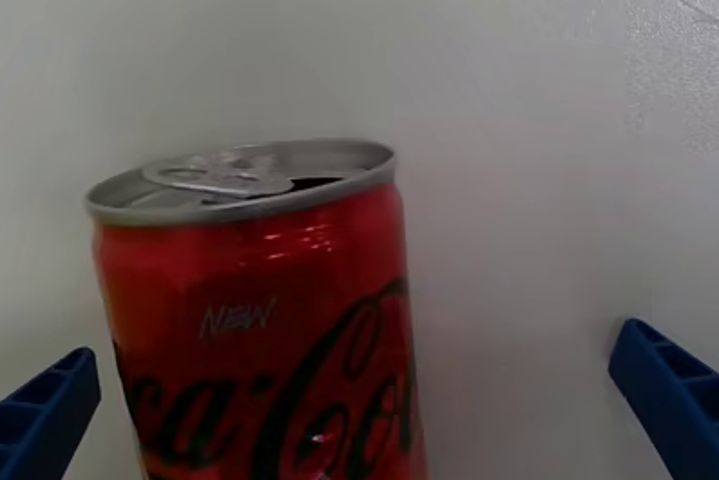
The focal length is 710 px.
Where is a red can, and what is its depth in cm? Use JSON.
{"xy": [274, 426], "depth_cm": 10.2}
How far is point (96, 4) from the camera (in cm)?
15.2
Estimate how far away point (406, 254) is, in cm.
14.5
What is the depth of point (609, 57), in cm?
13.0
